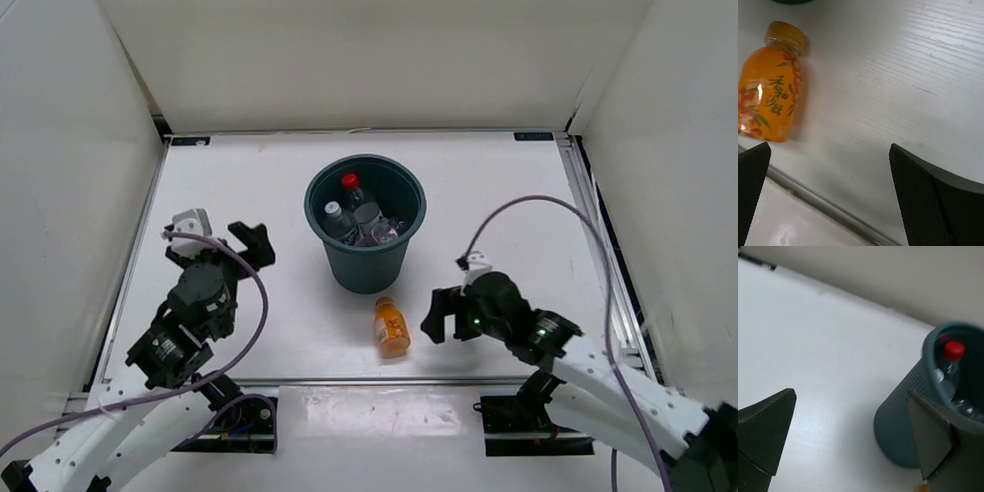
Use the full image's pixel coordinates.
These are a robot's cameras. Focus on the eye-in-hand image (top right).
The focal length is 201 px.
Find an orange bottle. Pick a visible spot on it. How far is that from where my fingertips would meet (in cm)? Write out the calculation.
Where the fingertips would meet: pixel (829, 148), depth: about 14.9 cm
Orange bottle: pixel (768, 97), depth: about 17.7 cm
Ahead = object depth - fingertip depth = 17.7 - 14.9 = 2.8 cm
Right of the fingertips: about -5.5 cm
Down from the fingertips: about -4.2 cm
Straight-line distance = sqrt(ahead^2 + right^2 + down^2) = sqrt(2.8^2 + (-5.5)^2 + (-4.2)^2) = 7.5 cm
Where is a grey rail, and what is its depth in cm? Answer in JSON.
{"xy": [817, 197], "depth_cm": 23.6}
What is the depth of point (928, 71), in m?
0.178
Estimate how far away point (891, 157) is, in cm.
14.5
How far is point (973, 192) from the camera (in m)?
0.063
